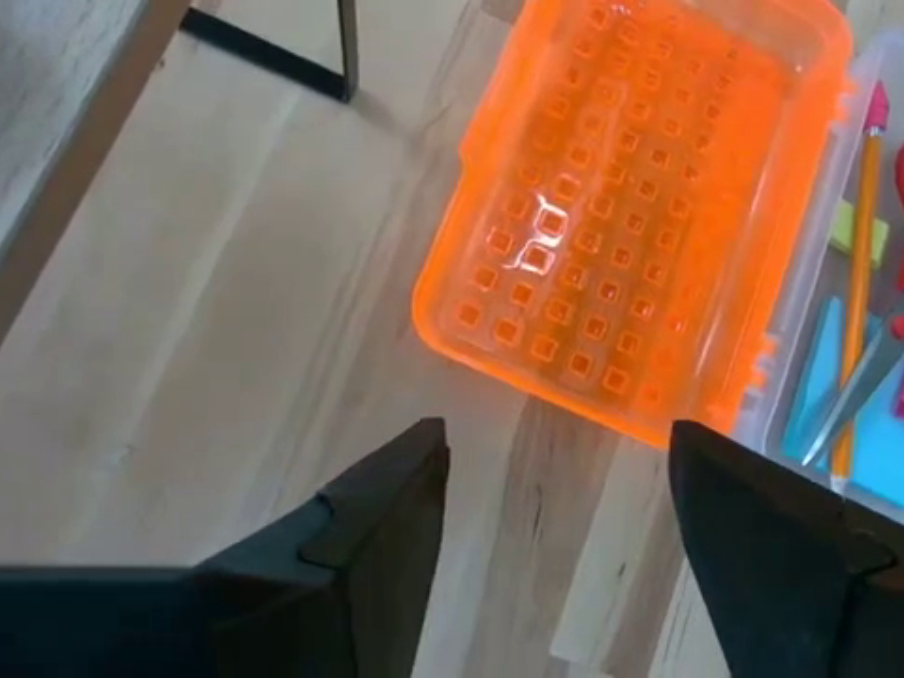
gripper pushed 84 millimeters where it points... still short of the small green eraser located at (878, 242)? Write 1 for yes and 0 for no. 1
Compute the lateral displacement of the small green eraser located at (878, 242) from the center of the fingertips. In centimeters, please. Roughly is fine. 16 centimeters to the right
